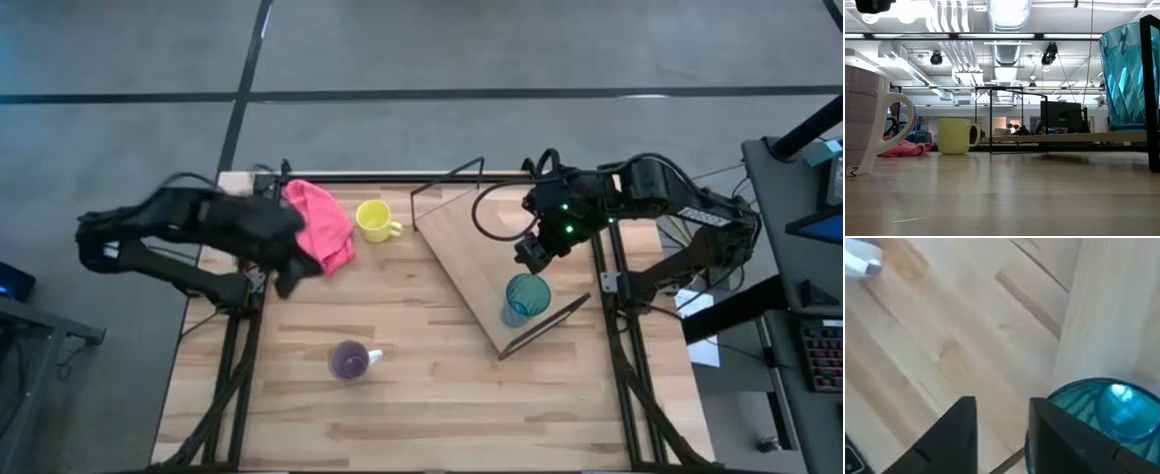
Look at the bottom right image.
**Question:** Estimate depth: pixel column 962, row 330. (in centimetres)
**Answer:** It's 47 centimetres away.

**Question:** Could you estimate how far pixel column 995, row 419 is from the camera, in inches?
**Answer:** The depth is 18 inches.

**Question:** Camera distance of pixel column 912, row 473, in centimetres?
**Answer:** The camera is 6 centimetres from pixel column 912, row 473.

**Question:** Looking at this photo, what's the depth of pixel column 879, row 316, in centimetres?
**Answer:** 53 centimetres or so.

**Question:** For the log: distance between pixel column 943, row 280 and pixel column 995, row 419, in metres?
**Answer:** Best guess: 0.18 metres.

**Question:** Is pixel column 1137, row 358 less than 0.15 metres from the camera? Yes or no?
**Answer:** no

